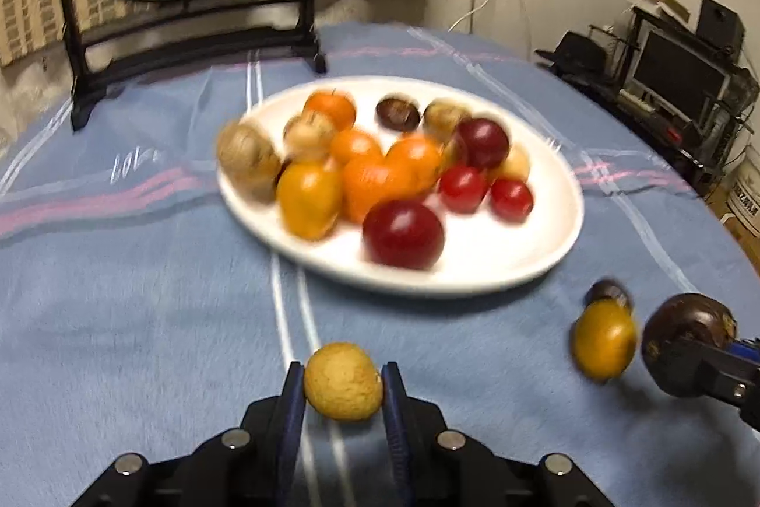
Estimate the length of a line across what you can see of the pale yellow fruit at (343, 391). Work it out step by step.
Actual size ≈ 2.6 cm
Edges: (343, 342), (343, 420)
Size in the image = 420 − 342 = 78 px
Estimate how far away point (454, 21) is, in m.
0.96
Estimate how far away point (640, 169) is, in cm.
29.2
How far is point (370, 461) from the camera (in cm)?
13.4
